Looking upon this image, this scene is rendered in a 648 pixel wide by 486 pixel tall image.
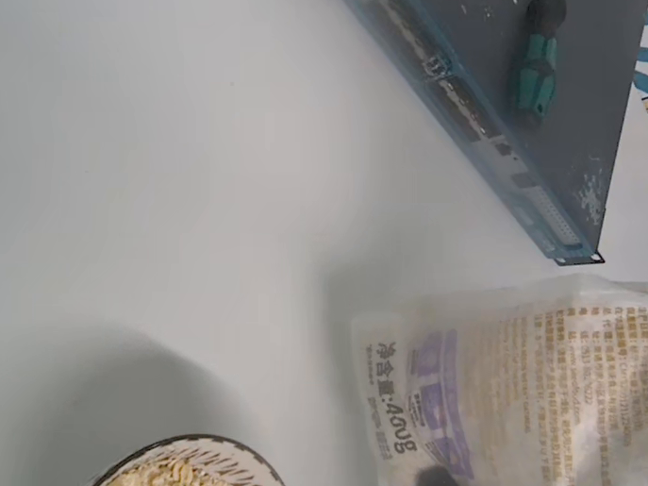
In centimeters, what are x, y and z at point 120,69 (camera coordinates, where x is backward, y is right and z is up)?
(-29.7, -8.9, 7.0)

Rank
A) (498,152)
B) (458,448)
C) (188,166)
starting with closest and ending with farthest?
(458,448)
(188,166)
(498,152)

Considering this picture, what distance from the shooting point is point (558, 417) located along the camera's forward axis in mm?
220

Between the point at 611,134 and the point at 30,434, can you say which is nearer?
the point at 30,434

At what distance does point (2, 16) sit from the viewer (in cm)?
26.6

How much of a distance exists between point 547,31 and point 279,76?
202 mm

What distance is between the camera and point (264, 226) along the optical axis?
1.126ft

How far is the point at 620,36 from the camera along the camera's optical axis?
1.902ft

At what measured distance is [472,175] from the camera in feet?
1.582

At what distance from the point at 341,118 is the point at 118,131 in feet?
0.471

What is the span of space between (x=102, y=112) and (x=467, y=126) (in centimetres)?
25.8

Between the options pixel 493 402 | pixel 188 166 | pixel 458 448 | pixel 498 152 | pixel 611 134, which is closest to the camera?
pixel 493 402

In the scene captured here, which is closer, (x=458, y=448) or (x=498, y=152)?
(x=458, y=448)

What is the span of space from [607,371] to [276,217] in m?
0.191

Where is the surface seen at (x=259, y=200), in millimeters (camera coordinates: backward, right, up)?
(-342, -33, 19)

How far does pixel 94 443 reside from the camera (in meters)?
0.270

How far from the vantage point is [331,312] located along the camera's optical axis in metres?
0.371

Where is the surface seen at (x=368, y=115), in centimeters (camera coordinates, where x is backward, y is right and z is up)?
(-40.7, 2.9, 7.2)

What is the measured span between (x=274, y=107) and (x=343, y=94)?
5.7cm

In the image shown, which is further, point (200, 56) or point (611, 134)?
point (611, 134)

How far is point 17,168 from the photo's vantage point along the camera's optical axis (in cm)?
26.2

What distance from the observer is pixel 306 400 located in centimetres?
35.0

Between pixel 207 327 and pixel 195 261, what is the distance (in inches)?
1.21
